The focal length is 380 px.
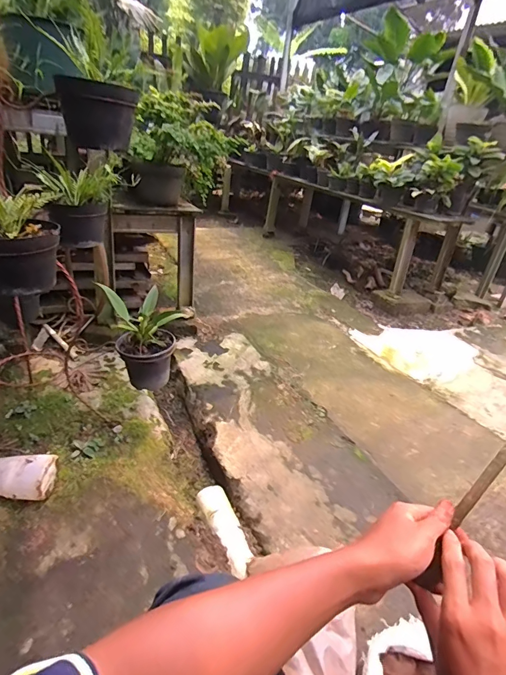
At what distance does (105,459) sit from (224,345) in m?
0.80

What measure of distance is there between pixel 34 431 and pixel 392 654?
111.1cm

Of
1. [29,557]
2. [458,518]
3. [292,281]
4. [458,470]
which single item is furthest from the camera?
[292,281]

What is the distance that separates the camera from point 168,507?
1011 mm

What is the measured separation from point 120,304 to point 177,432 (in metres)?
0.53

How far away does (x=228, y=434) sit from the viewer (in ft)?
4.24

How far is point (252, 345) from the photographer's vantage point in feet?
5.92

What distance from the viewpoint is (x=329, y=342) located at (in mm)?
1932

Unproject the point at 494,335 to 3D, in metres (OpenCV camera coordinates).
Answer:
(1.369, -0.010, 2.181)

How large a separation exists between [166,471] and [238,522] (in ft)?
0.93

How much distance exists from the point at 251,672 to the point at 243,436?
98.8cm

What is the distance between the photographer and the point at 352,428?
4.478 ft

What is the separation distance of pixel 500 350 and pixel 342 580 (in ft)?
6.67

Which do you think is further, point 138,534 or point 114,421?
point 114,421

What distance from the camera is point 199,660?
0.946ft

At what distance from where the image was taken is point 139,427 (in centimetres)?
125.2

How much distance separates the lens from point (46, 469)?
99.3 centimetres

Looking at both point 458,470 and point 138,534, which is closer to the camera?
point 138,534

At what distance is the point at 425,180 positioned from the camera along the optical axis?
7.338 feet

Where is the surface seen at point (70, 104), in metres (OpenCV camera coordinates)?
(-0.409, -0.520, 0.860)

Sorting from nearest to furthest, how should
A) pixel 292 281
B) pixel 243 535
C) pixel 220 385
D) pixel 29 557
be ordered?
pixel 29 557, pixel 243 535, pixel 220 385, pixel 292 281

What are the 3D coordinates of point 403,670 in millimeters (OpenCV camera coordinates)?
(265, 586, 678)

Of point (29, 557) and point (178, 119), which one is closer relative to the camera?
point (29, 557)
